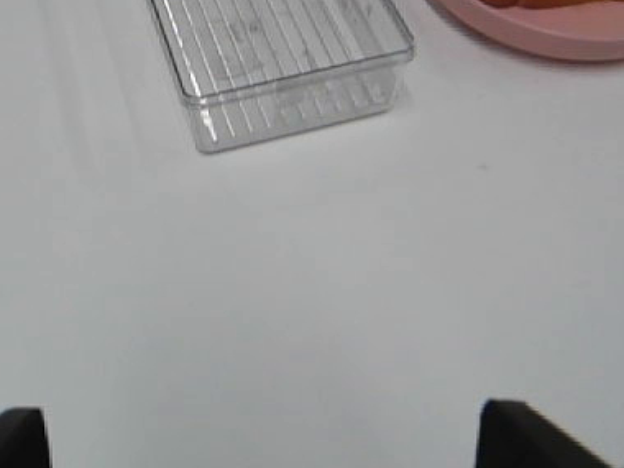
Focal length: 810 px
Prompt: Please report the distance between the lens and the point at 78,43. In millimetres, please.
Response: 510 mm

Prompt: Please verify whether the lens is less than 730 mm from the point at 591,271. (Y/N)
Response: Y

Prompt: Camera-wise, the point at 109,352 or the point at 552,183, which is closer?
Response: the point at 109,352

Prompt: Give me the depth of the point at 367,452. In millimetres, please.
Response: 366 mm

Prompt: Estimate the real-world distance between the point at 194,119 and the point at 552,183. In millimetres, please.
Response: 202 mm

Prompt: Measure the point at 549,306 to the point at 367,452, straight line. In millimetres, please.
Response: 123 mm

Prompt: Tell me the distance between the camera and the point at 194,119. In millimetres, please.
Response: 442 mm

